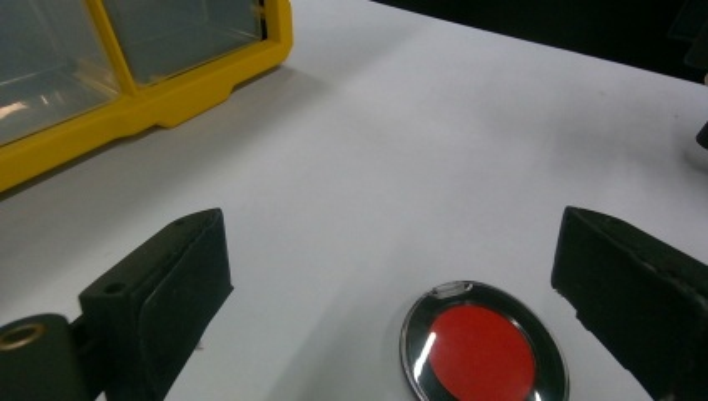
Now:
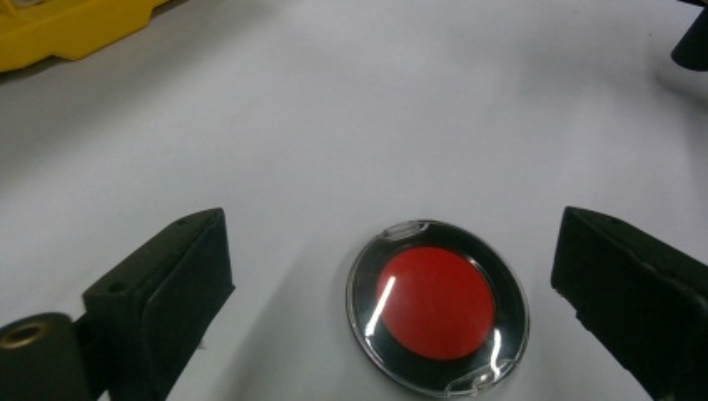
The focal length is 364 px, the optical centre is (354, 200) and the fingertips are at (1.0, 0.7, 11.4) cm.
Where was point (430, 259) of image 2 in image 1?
[475, 317]
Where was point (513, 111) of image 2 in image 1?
[548, 183]
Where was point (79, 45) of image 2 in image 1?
[175, 116]
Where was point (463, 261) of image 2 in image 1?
[506, 322]
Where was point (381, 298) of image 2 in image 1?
[431, 349]
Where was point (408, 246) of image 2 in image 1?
[455, 304]
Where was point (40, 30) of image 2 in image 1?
[152, 106]
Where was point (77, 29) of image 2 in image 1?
[177, 104]
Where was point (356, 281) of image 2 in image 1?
[408, 332]
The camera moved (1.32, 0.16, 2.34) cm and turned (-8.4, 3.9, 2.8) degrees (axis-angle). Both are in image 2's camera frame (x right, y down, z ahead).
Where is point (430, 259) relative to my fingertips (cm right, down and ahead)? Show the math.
Match in image 1: (475, 317)
Lens distortion: small
Corrected for the turn = (475, 317) rotated by (8.4, -3.9, -2.8) degrees = (448, 254)
Disparity in x = 448 - 430 = 18 px
Pixels from centre = 448 - 354 = 94 px
Depth = (focal length * move right - pixels from centre * move ahead) / disparity = (364 * 1.32 - 94 * 2.34) / 18 = (480.48 - 219.96) / 18 = 260.52 / 18 = 14.5 cm
Right of the camera = (x - centre x) * depth / focal length = (430 - 354) * 14.5 / 364 = 3.0 cm
Down from the camera = (y - centre y) * depth / focal length = (259 - 200) * 14.5 / 364 = 2.4 cm
Offset = (right, down, depth) - fingertips = (3.0, 2.4, 14.5) - (1.0, 0.7, 11.4) = (2.0, 1.7, 3.1) cm
Is that point where the fingertips would close? no
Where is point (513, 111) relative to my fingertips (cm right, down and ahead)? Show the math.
Match in image 1: (548, 183)
Lens distortion: small, but the parallax is too slight for a reliable depth
Depth by eye: about 20.9 cm
Right of the camera = (x - centre x) * depth / focal length = (513 - 354) * 20.9 / 364 = 9.1 cm
Down from the camera = (y - centre y) * depth / focal length = (111 - 200) * 20.9 / 364 = -5.1 cm
Offset = (right, down, depth) - fingertips = (9.1, -5.1, 20.9) - (1.0, 0.7, 11.4) = (8.1, -5.8, 9.5) cm
Is that point where the fingertips would close? no
